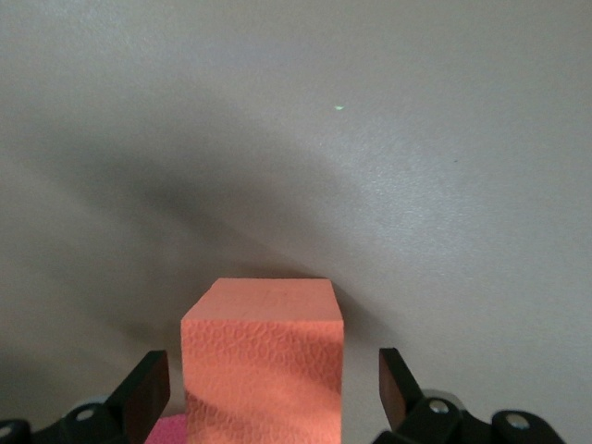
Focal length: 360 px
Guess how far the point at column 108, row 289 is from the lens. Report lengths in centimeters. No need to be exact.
Around 19 centimeters.
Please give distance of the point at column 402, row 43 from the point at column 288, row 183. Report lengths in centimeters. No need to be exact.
Around 9 centimeters.
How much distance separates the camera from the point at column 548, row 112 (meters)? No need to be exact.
Around 0.17 meters.
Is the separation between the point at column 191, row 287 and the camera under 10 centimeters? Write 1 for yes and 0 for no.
0
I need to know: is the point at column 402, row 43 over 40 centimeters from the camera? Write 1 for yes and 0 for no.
0
